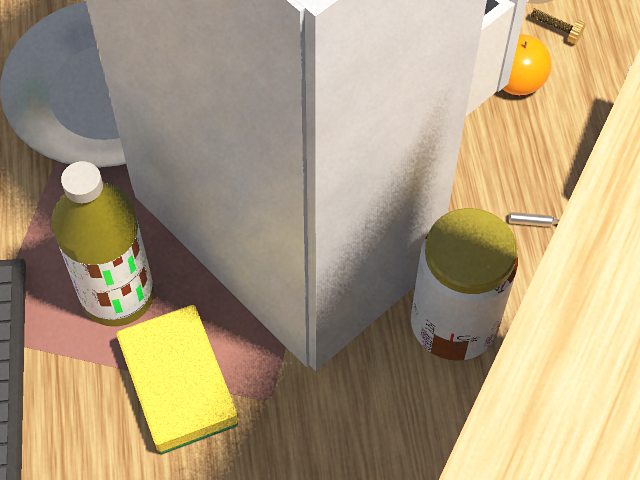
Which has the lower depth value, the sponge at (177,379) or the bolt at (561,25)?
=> The sponge.
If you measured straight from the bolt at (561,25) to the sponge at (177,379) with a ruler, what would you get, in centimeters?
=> About 53.8 centimeters.
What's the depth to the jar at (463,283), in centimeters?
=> About 97.3 centimeters.
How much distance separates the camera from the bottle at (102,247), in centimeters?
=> About 98.9 centimeters.
